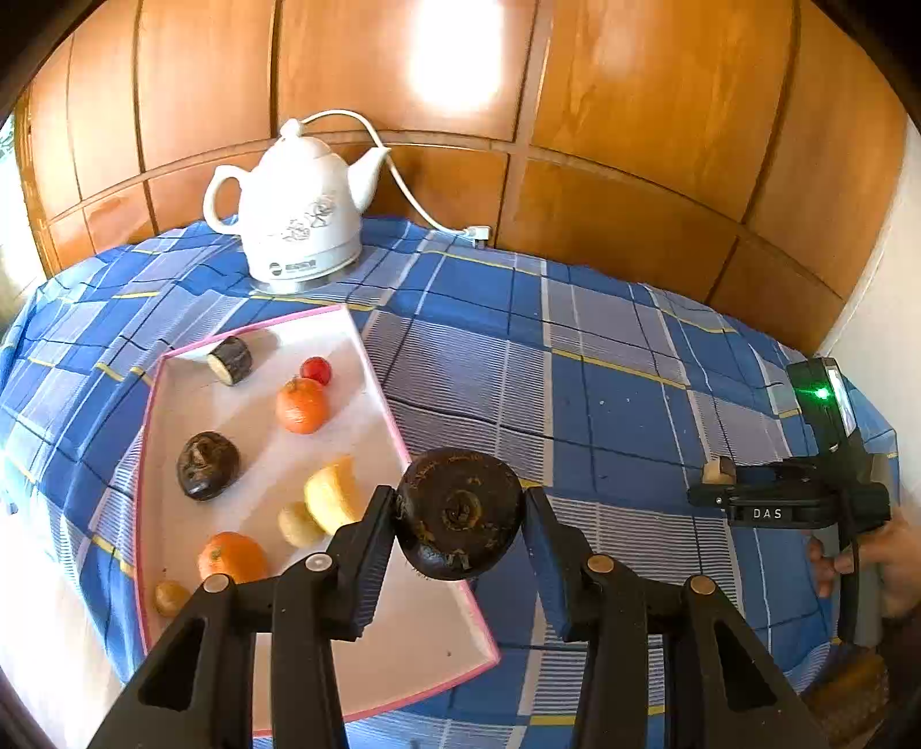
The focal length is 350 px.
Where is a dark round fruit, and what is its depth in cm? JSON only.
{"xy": [459, 500], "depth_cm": 10.4}
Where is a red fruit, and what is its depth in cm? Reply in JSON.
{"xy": [318, 370], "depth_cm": 25.3}
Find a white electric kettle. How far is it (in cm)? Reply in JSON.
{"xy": [302, 201], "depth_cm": 29.6}
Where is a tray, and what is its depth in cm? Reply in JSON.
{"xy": [426, 640], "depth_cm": 15.8}
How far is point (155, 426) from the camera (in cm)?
20.1
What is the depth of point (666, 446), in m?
0.278
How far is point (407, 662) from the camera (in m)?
0.149
